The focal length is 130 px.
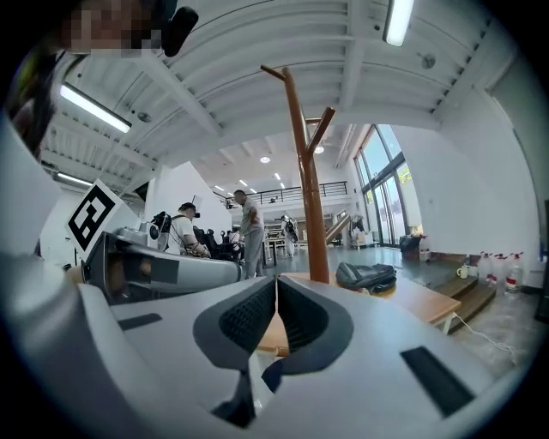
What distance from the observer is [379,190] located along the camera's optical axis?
4115mm

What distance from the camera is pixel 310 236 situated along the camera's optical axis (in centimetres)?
21.4

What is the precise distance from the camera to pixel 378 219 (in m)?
4.35

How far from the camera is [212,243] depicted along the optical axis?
343.6 centimetres

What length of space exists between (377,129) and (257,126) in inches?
163.99

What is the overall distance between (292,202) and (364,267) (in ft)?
17.03

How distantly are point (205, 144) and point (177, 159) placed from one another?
78.1 cm

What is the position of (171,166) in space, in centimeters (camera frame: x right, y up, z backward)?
(-229.8, 106.0, -226.8)

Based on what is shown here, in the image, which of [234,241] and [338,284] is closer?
[338,284]

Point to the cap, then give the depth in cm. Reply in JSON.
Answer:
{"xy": [366, 276], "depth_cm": 77.9}

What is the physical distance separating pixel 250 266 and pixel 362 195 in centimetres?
582.7

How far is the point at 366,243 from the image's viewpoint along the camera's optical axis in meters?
4.75

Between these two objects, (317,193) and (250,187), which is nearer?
(317,193)

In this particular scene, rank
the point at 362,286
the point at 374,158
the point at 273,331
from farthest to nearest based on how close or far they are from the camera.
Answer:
the point at 374,158
the point at 362,286
the point at 273,331

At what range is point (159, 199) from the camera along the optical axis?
209.1 centimetres

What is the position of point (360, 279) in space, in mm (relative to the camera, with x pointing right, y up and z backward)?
(589, -448, -759)

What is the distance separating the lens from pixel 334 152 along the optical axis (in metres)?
6.02

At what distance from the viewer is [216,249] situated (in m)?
3.45
